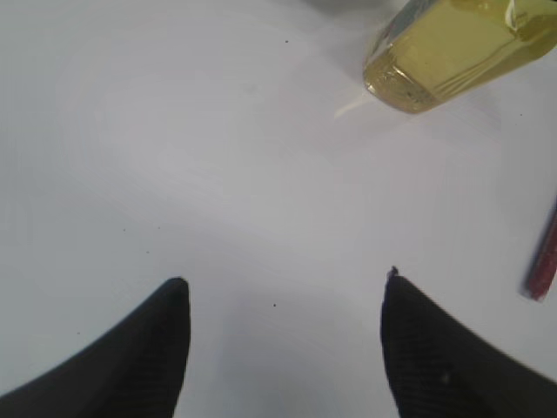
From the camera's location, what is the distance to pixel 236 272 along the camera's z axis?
0.296 meters

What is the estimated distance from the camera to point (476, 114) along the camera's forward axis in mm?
331

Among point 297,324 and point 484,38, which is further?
point 297,324

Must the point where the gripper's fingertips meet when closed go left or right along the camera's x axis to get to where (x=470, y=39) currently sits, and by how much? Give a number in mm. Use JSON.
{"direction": "right", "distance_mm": 94}

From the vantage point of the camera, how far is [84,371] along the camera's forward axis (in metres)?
0.074

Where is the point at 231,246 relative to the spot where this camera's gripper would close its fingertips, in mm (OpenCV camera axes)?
(-35, 4, 176)

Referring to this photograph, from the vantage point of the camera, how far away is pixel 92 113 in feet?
0.945

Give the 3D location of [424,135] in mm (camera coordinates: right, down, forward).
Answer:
(110, -45, 323)

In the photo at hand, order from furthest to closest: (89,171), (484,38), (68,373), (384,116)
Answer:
1. (384,116)
2. (89,171)
3. (484,38)
4. (68,373)

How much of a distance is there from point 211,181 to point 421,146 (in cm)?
15.9

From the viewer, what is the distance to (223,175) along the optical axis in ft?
0.979

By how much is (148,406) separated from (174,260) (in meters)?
0.209

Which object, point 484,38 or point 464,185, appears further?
point 464,185

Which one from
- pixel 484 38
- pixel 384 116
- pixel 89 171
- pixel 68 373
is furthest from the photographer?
pixel 384 116

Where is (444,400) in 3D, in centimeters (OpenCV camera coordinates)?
(3.1, 3.9, 8.1)

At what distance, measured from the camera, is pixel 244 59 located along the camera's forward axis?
1.004 feet

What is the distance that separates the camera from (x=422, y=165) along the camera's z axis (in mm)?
321

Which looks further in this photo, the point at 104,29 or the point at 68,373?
the point at 104,29

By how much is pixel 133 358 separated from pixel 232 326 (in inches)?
8.77

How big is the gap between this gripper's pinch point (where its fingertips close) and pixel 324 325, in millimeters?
194

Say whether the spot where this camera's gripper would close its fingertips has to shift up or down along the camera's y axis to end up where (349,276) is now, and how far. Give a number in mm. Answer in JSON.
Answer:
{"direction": "down", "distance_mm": 27}

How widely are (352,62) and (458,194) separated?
12.7 centimetres

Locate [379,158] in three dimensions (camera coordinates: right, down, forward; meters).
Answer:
(0.075, -0.027, 0.317)

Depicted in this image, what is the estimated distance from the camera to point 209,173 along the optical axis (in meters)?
0.297

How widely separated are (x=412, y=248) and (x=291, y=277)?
0.093 meters

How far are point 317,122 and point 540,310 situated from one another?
8.73 inches

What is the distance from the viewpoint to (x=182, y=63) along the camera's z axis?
11.78 inches
